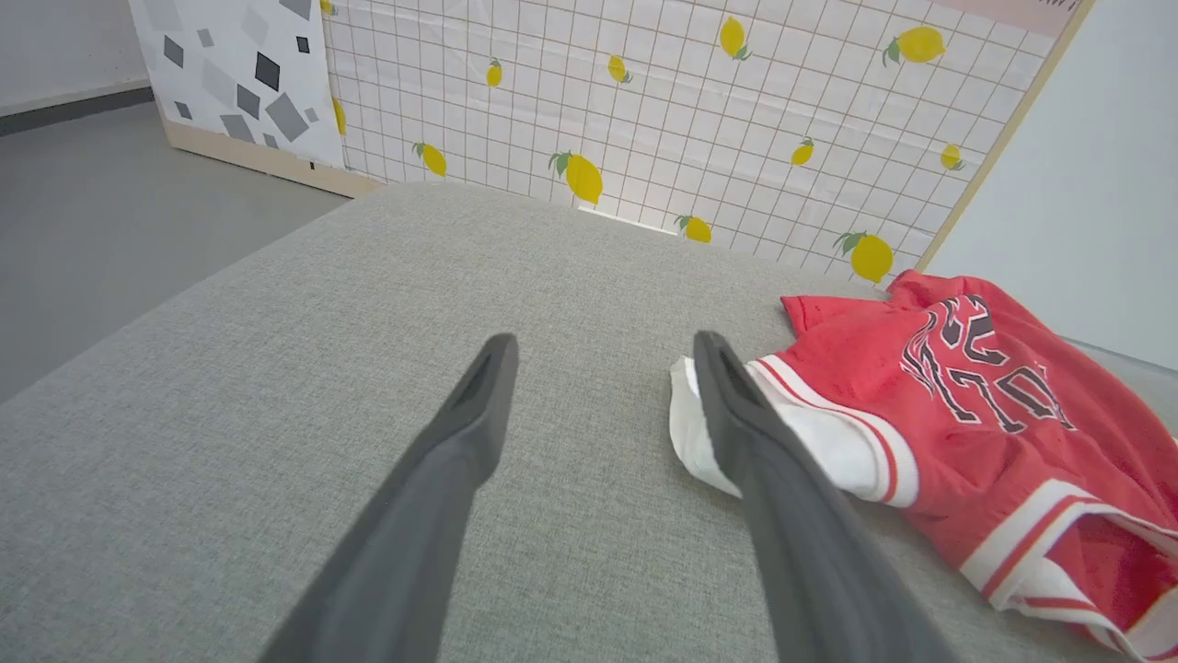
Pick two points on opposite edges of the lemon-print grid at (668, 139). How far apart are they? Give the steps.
Physical size: about 124.9 cm
Edge pixels: (345, 139), (993, 139)
Size in the image = 993 - 345 = 648 px
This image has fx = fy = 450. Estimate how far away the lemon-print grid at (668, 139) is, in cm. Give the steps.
Depth = focal length * physical size / size in the image = 450 * 124.9 / 648 = 86.7 cm
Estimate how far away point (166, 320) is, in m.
0.251
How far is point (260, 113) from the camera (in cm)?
100.9
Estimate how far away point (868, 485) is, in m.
0.173
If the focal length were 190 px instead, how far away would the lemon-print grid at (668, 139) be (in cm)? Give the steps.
Depth = focal length * physical size / size in the image = 190 * 124.9 / 648 = 36.6 cm
